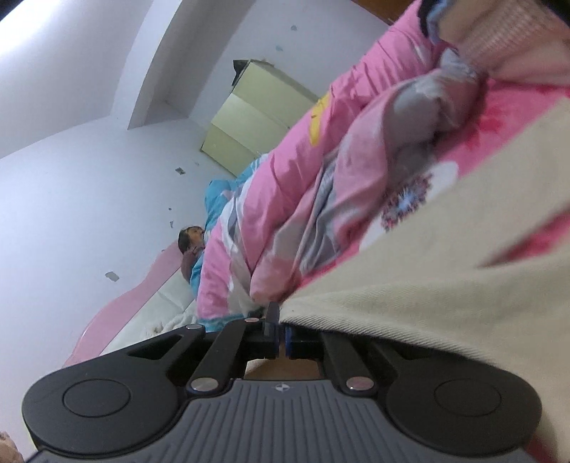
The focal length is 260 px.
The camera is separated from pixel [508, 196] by 0.18 m.
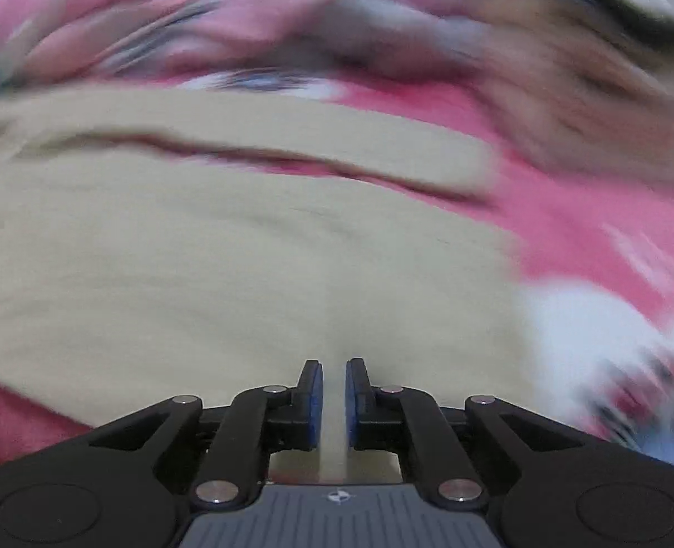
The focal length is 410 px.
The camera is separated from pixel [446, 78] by 0.59 m.
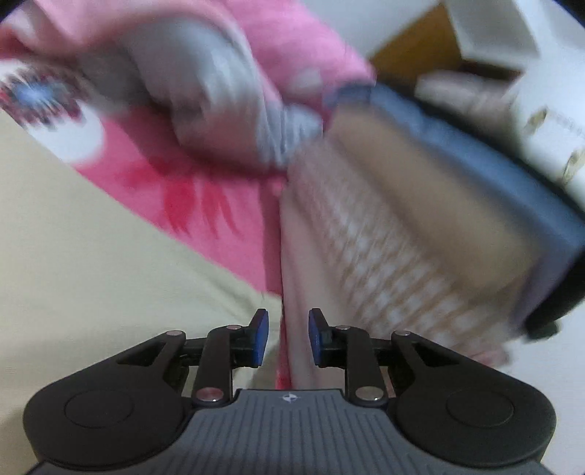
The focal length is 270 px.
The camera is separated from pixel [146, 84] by 0.23 m.
